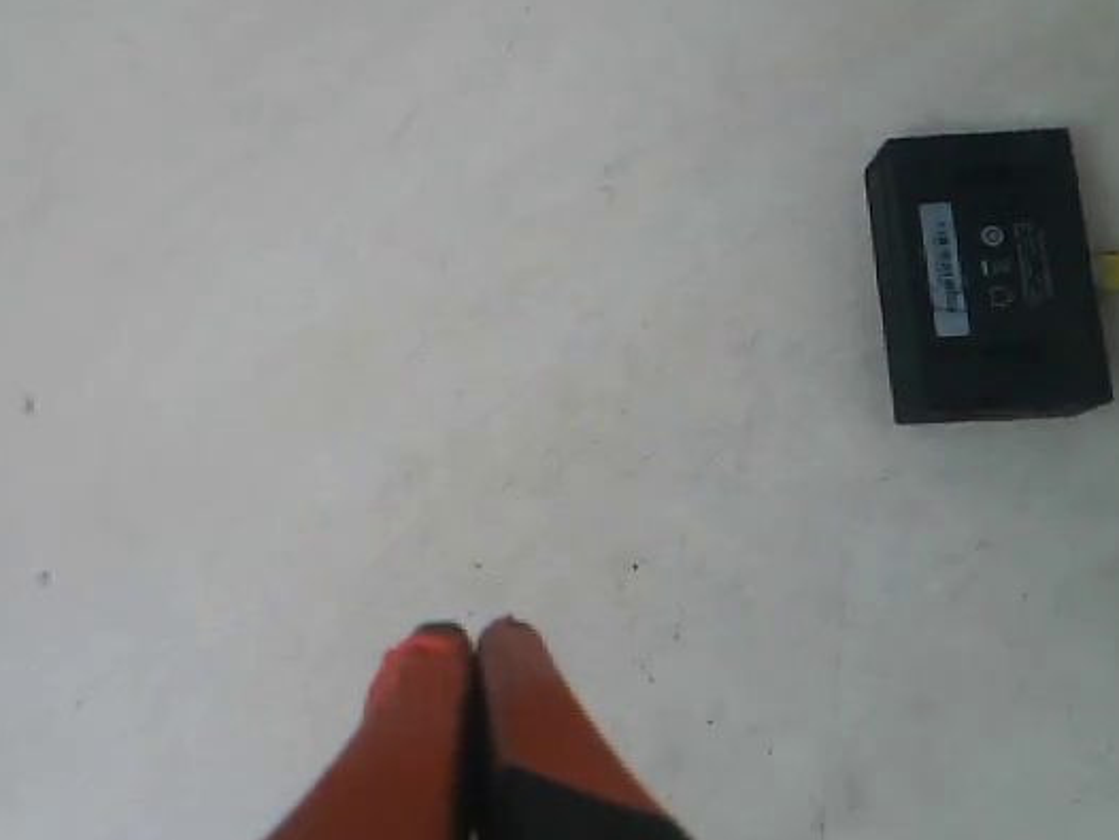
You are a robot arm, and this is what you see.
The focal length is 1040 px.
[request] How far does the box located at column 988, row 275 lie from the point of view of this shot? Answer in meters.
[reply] 0.299 m from the camera.
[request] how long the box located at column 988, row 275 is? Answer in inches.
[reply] 3.3 in end to end.
